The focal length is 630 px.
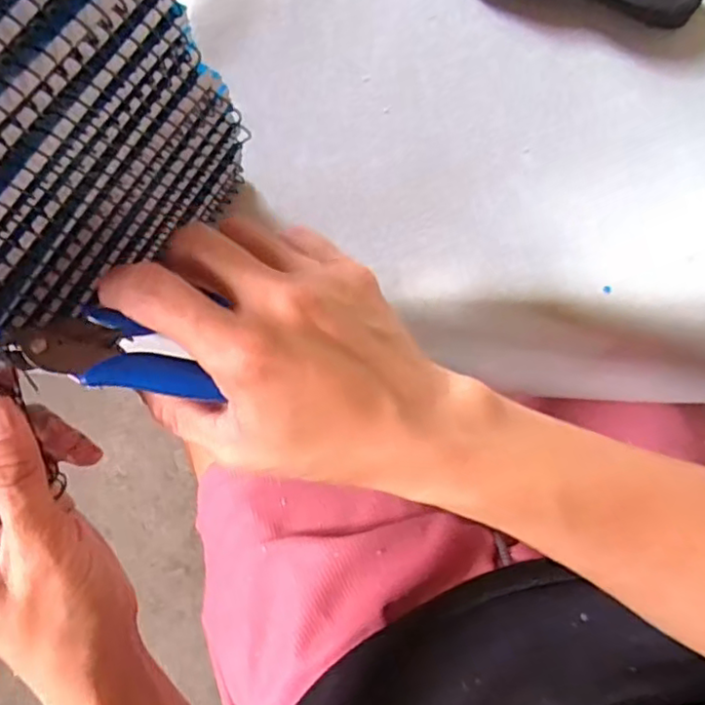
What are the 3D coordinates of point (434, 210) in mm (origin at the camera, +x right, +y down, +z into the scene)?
(40, -72, 322)

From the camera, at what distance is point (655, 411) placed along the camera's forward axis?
0.46 m

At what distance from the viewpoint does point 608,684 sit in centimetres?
30.2

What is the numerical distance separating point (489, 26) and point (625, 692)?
0.33 meters

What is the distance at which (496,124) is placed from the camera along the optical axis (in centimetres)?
33.5

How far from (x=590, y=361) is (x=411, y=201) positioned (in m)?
0.16

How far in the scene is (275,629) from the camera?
40.4 cm

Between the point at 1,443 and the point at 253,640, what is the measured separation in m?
0.27

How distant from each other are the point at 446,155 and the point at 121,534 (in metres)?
0.93

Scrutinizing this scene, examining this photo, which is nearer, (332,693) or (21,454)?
(21,454)

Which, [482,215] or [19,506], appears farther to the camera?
[482,215]

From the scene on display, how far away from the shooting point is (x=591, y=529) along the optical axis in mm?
227

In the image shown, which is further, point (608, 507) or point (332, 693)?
point (332, 693)

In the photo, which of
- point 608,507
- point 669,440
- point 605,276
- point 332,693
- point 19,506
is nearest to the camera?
point 19,506

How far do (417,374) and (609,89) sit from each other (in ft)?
0.71

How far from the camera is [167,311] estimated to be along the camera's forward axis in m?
0.19

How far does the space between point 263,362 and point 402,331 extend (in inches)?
2.41

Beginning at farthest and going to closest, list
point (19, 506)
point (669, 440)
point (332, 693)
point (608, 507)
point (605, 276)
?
point (669, 440), point (332, 693), point (605, 276), point (608, 507), point (19, 506)

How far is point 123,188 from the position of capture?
230mm

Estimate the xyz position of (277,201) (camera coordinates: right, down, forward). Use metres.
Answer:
(-0.038, -0.076, 0.315)

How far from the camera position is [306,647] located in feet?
1.27

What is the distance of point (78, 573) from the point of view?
0.683 feet

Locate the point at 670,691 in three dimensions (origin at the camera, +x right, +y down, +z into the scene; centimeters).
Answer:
(13.9, 14.9, 29.0)
